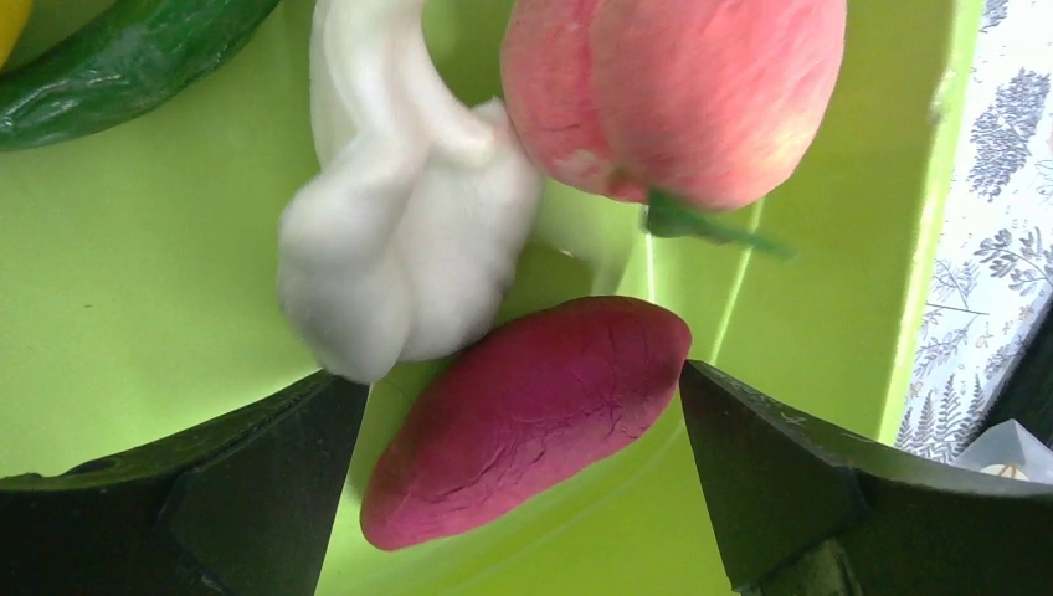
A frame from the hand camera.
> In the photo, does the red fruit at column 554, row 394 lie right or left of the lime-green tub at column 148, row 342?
Right.
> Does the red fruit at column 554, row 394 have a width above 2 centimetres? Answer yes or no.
Yes.
